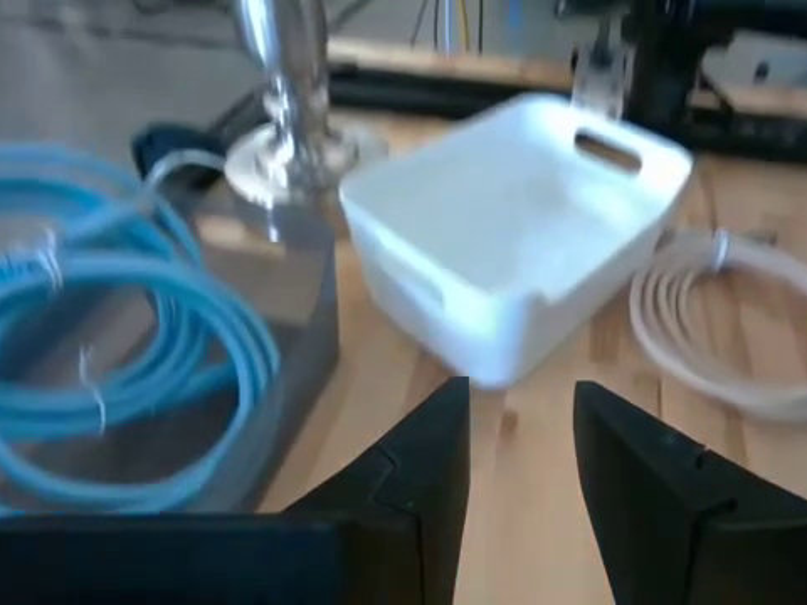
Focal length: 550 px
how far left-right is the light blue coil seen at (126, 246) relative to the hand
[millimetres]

177 millimetres left

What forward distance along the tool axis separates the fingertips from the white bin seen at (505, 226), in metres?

about 0.307 metres

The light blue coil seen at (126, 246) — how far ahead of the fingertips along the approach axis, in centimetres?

about 15.7 centimetres

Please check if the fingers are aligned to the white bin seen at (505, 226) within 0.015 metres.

no

